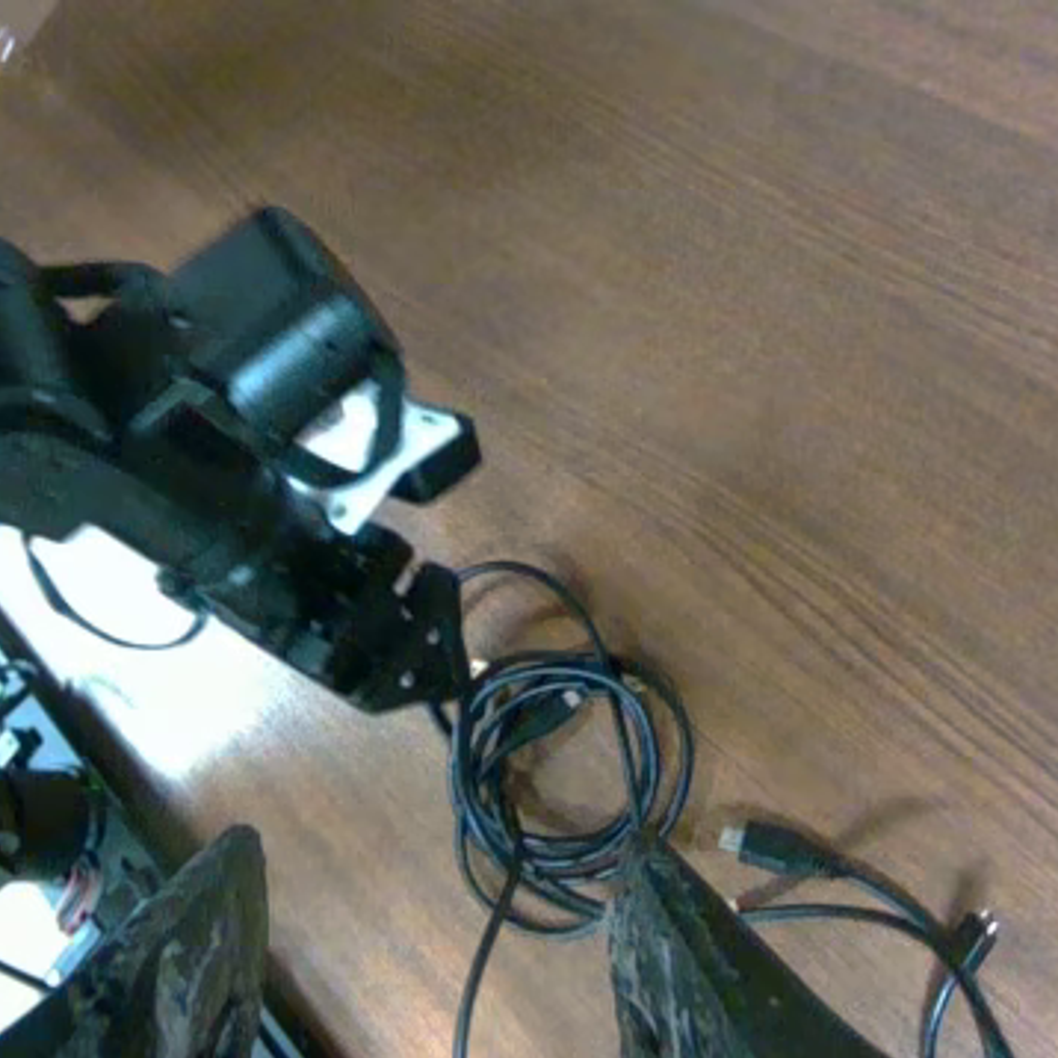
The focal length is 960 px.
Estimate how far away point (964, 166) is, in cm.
49.6
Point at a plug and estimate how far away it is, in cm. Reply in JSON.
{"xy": [778, 846], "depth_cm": 44.2}
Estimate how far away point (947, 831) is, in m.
0.421
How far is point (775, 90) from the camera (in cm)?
54.9
